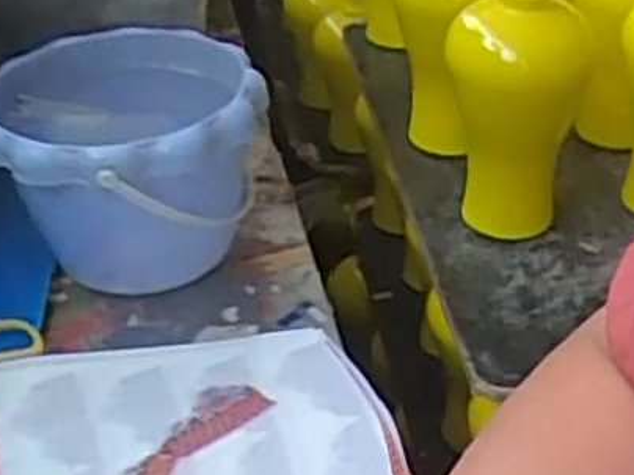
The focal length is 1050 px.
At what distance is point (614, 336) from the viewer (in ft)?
1.228

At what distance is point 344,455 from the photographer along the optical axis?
51.1 cm

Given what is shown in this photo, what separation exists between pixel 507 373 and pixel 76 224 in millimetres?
276

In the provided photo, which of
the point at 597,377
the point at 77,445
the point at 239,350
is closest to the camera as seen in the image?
the point at 597,377

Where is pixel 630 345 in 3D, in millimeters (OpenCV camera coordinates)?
(111, 38, 361)

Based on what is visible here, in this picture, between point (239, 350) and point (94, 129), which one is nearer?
point (239, 350)

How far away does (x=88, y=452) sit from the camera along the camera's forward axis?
522mm

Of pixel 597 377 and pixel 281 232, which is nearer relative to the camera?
pixel 597 377

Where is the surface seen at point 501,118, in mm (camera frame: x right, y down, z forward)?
(123, -80, 689)

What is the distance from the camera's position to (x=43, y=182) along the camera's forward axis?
549 mm

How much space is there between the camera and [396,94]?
100.0 centimetres

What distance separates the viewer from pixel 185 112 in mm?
650

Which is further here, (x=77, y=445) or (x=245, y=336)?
(x=245, y=336)

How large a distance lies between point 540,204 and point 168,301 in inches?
12.04

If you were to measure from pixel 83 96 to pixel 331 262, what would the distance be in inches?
25.75

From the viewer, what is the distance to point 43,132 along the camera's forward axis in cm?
64.3

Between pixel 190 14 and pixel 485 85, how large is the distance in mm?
314

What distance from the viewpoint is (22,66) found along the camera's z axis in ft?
2.094

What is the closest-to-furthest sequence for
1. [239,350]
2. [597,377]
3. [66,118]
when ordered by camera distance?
[597,377]
[239,350]
[66,118]

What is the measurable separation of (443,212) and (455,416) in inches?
8.37

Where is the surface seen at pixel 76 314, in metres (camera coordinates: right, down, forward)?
(-0.137, 0.044, 0.617)

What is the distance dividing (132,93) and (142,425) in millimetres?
228

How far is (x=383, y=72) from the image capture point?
105.3 cm
